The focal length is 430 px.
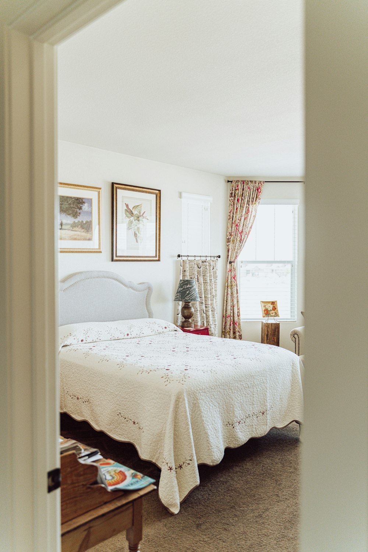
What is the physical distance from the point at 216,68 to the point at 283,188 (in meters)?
3.73

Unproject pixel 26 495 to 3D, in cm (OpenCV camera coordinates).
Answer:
(-39, 54, 108)

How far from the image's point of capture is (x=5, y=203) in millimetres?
1068

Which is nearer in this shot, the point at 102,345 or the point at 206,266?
the point at 102,345

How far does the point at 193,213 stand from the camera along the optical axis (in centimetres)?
576

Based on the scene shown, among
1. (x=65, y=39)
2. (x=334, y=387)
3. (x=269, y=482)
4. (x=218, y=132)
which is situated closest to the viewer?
(x=334, y=387)

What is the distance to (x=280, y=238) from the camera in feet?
20.7

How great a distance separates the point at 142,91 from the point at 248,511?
9.29 feet

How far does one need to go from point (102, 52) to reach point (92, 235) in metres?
2.33

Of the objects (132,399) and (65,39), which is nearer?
(65,39)

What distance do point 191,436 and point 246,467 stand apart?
79 cm

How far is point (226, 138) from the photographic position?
4.25m

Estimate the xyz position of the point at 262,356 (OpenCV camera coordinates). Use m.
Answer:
(0.62, 0.63, 3.39)

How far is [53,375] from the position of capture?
1113 mm

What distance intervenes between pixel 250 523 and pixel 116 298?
2.82m

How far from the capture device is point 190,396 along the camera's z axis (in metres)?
2.62

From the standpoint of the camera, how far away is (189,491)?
247cm

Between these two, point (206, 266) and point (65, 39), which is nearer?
point (65, 39)

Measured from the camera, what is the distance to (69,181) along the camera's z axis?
441 centimetres

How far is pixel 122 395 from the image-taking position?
2.88 m

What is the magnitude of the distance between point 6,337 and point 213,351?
2649mm

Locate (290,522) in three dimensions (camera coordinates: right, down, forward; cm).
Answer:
(59, 136, 239)

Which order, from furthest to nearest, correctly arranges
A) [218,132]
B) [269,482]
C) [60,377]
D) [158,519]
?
[218,132]
[60,377]
[269,482]
[158,519]
